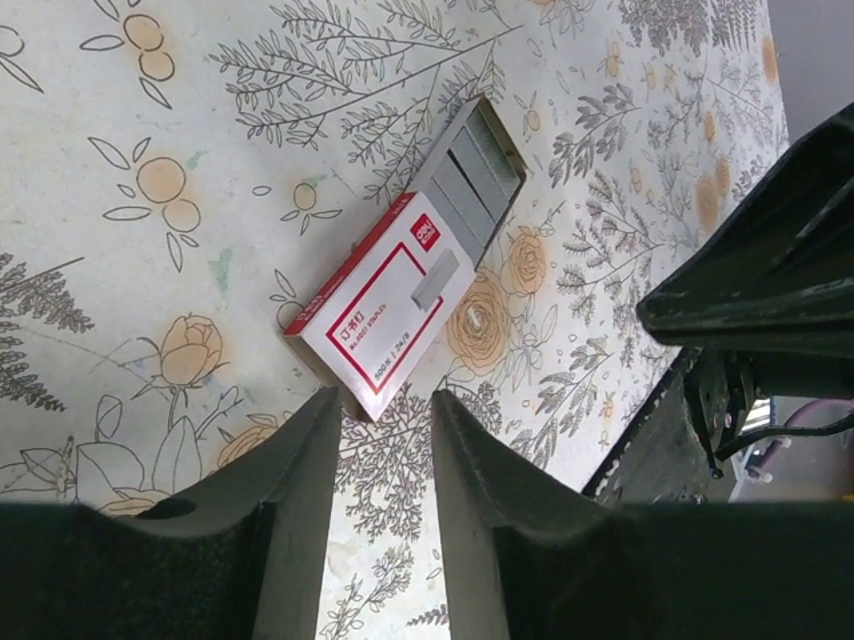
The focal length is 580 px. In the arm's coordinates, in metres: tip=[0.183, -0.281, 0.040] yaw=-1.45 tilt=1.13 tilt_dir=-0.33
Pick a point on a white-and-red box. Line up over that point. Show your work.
White-and-red box: pixel (366, 330)
Going straight down, the gripper lands at: (314, 394)
Gap right in the image ≈ 0.009 m
Gap up in the image ≈ 0.019 m
Image right, in the arm's axes = (cos(yaw), sin(yaw)) = (cos(-1.45), sin(-1.45)) = (0.121, -0.993)
Image up, in the arm's axes = (-sin(yaw), cos(yaw)) = (0.993, 0.121)
Move = gap right * image right + gap up * image up = 0.009 * (0.121, -0.993) + 0.019 * (0.993, 0.121) = (0.020, -0.007) m
Target = tip + move = (0.183, -0.281) + (0.020, -0.007) = (0.203, -0.288) m
Length of the move = sqrt(0.020^2 + (-0.007)^2) = 0.021 m
Already lined up (within 0.02 m)? 0.021 >= 0.02, so no
